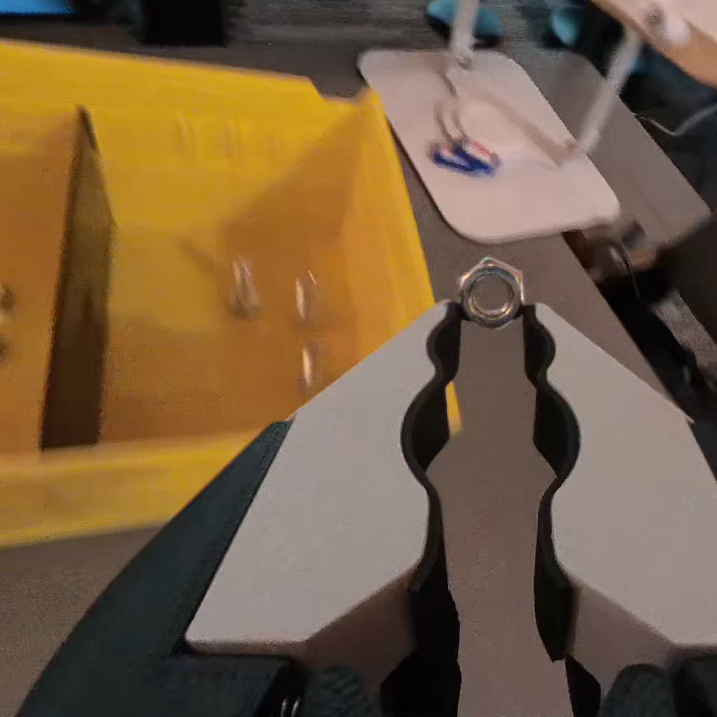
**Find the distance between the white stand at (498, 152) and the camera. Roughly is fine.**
About 47 cm.

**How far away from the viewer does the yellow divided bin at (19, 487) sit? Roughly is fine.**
Around 22 cm.

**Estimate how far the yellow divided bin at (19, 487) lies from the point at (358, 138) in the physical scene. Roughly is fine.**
24 cm

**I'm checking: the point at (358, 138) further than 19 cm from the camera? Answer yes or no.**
Yes.

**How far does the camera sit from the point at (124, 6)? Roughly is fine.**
About 52 cm from the camera.

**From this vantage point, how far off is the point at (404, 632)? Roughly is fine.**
I'd estimate 7 cm.

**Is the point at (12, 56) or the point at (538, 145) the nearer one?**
It looks like the point at (12, 56) is nearer.

